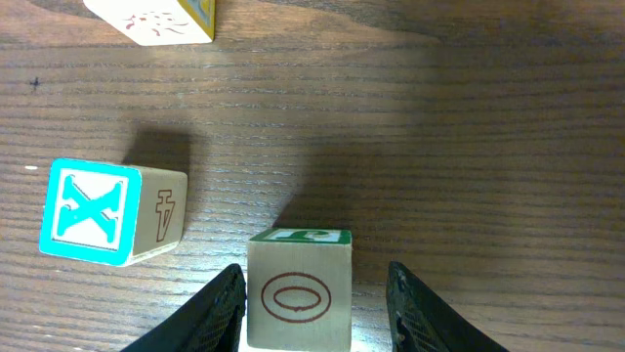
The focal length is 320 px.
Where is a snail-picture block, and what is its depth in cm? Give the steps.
Position in the image: (298, 257)
Edge pixels: (248, 289), (351, 289)
Span in pixels = 351 − 248 = 103 px
True span ≈ 2.9 cm
Distance from the camera = focal length × true span ÷ span in pixels = 320 × 2.9 ÷ 103 = 9.0 cm
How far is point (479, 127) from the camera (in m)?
0.11
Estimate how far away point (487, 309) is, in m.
0.11
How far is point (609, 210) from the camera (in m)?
0.11
